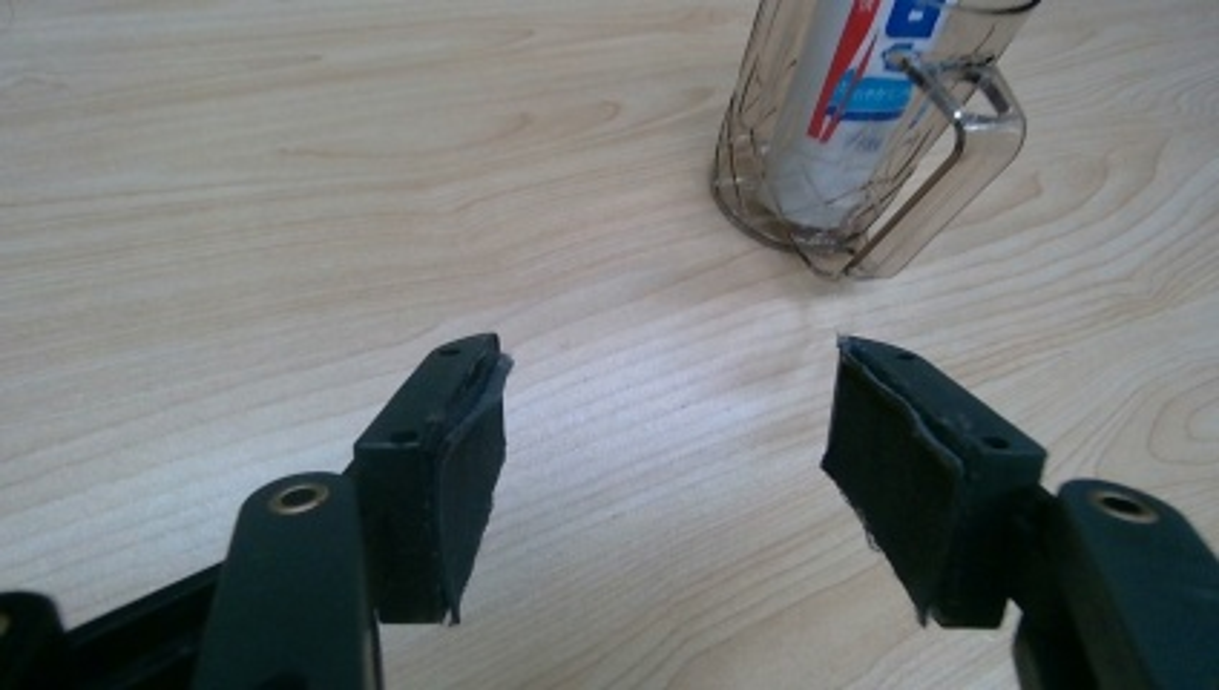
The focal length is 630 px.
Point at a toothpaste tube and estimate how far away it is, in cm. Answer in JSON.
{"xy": [849, 93], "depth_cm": 18.8}
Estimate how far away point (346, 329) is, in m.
0.197
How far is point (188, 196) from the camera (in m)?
0.216
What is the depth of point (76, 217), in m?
0.204
